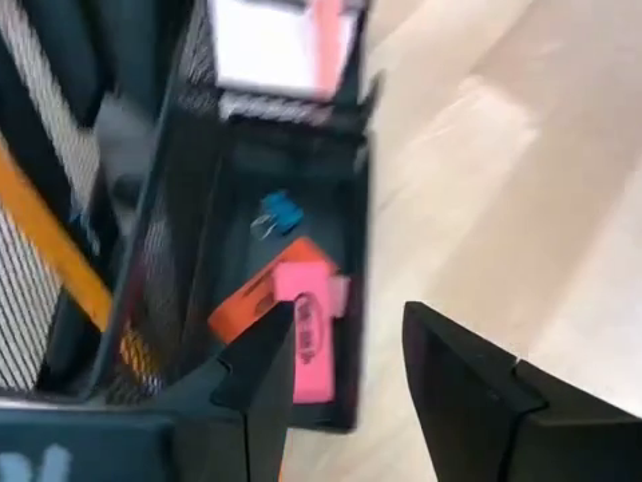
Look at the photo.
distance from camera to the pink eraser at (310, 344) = 15.3 cm
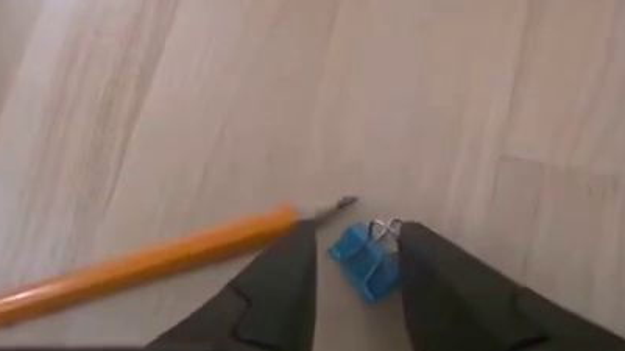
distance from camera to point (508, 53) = 11.6 cm
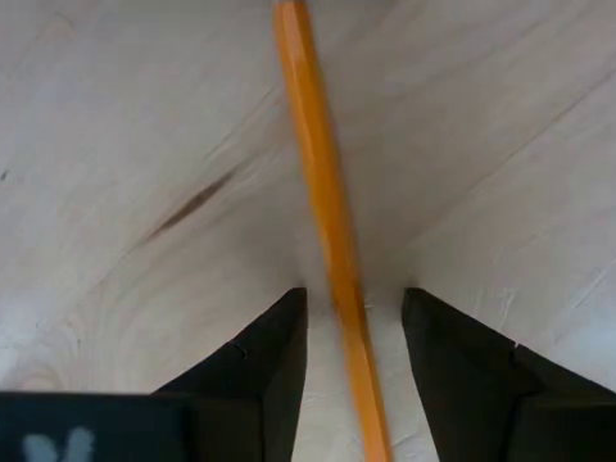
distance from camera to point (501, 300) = 10.3 cm
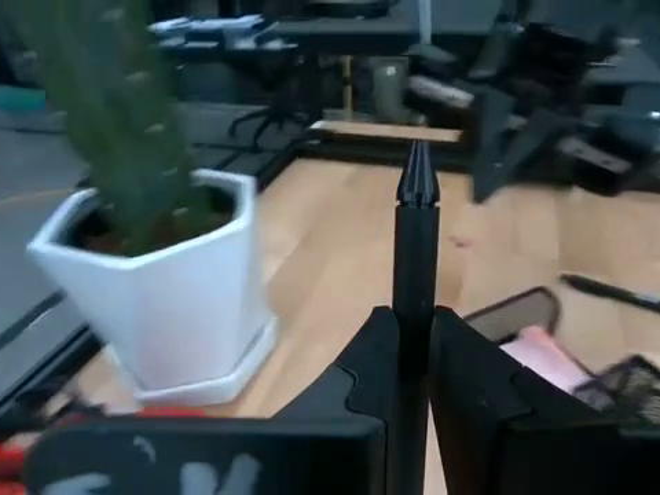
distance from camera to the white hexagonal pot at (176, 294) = 28.0 cm
